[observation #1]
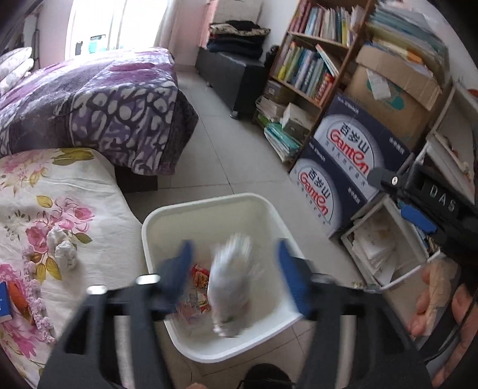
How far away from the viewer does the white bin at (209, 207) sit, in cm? 29.8 cm
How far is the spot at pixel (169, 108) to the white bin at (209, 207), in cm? 28.7 cm
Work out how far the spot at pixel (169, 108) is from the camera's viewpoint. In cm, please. 40.1 cm
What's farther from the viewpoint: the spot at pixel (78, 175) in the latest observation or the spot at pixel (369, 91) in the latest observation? the spot at pixel (369, 91) in the latest observation
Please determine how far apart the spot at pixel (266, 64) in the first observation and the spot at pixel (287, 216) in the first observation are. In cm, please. 88.0 cm
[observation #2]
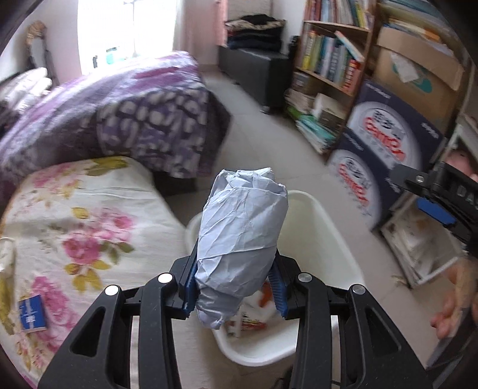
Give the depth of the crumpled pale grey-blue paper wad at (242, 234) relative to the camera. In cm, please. 8.2 cm
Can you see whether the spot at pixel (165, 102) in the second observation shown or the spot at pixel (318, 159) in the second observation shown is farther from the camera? the spot at pixel (318, 159) in the second observation shown
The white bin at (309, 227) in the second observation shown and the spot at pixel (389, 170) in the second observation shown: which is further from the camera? the spot at pixel (389, 170) in the second observation shown
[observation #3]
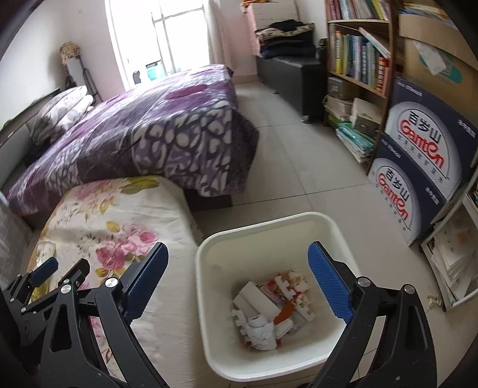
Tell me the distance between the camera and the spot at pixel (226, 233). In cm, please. 28.1 cm
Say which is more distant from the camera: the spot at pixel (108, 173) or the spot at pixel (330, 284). the spot at pixel (108, 173)
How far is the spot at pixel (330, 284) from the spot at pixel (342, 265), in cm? 1.1 cm
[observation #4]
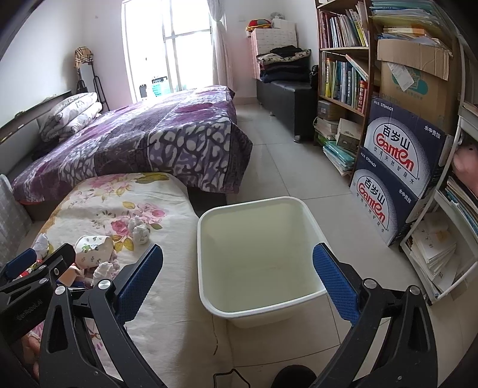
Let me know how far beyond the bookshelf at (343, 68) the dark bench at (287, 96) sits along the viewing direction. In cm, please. 42.6 cm
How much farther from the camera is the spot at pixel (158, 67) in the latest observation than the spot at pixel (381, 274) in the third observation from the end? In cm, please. 154.4 cm
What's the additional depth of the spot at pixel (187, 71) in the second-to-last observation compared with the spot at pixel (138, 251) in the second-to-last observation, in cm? 105.6 cm
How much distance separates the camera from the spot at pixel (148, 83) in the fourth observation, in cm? 214.2 cm
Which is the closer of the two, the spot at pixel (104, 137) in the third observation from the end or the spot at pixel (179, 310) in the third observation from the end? the spot at pixel (179, 310) in the third observation from the end
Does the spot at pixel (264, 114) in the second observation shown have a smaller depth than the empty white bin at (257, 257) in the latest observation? no
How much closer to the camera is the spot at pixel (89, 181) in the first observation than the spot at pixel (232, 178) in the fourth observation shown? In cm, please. 35.4 cm
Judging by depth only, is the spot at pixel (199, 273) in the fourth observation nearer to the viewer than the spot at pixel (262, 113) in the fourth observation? yes
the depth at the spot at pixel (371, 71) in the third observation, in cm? 47.5 cm
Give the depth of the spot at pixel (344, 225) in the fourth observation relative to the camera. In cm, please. 63.6 cm
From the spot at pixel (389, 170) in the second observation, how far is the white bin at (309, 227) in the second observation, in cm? 43.7 cm
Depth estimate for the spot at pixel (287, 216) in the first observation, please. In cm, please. 70.0 cm
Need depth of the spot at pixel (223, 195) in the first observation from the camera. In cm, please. 67.8 cm
